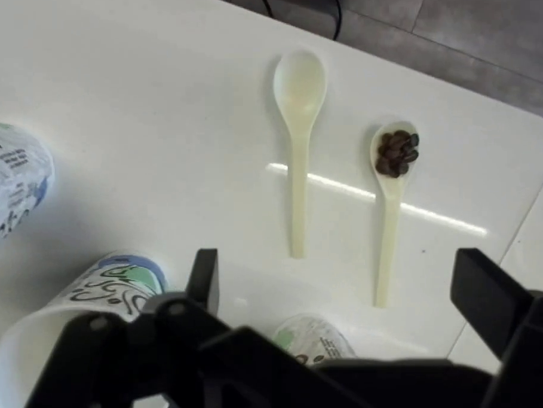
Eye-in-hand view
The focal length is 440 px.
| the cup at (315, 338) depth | 0.307 m. |
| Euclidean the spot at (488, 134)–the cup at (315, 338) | 0.192 m. |
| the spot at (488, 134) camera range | 0.325 m. |
